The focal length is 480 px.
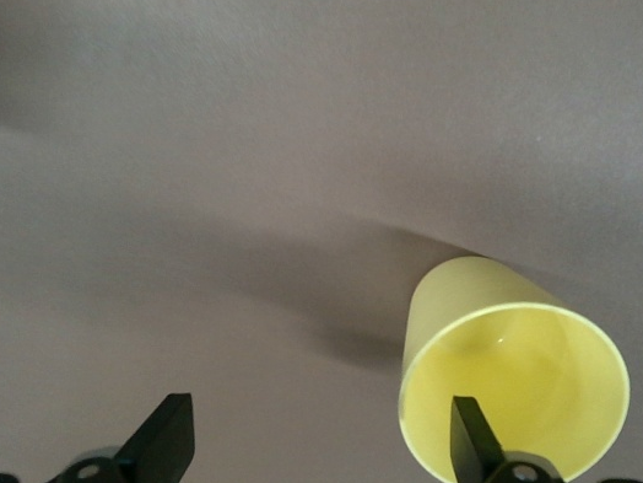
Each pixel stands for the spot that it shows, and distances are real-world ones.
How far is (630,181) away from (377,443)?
0.185 metres

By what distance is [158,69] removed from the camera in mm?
218

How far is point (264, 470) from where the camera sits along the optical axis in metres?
0.272

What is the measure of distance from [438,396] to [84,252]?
187 mm

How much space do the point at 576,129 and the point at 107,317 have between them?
0.248m

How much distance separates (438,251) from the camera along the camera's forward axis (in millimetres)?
227

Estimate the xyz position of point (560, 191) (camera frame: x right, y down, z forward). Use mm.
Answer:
(110, -23, 212)

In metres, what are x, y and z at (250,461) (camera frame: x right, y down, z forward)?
(-0.040, 0.126, 0.272)

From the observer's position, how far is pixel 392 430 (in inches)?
10.11

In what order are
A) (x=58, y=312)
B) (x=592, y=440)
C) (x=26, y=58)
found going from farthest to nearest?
(x=58, y=312) → (x=26, y=58) → (x=592, y=440)

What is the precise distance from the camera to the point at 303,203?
22.7 centimetres

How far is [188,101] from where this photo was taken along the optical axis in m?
0.220

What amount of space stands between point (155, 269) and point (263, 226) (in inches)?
2.40

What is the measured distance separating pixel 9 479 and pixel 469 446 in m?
0.108

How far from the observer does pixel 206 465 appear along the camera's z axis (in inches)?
10.86

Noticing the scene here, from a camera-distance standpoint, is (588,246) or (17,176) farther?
(17,176)

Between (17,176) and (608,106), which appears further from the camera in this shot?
(17,176)

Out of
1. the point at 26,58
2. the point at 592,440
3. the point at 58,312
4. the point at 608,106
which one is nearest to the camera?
the point at 592,440

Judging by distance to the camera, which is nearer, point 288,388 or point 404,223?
point 404,223

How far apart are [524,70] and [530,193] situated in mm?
54

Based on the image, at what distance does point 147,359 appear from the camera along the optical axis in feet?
0.853

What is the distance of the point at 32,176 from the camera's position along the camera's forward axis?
9.40 inches

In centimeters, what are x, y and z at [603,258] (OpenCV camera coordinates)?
(13.5, 0.8, 21.8)
